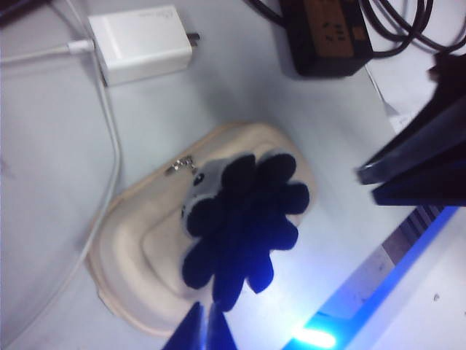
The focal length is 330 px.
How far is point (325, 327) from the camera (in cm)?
28.7
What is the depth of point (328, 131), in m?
0.331
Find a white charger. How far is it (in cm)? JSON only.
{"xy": [144, 43], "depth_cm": 24.7}
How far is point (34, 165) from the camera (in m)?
0.233
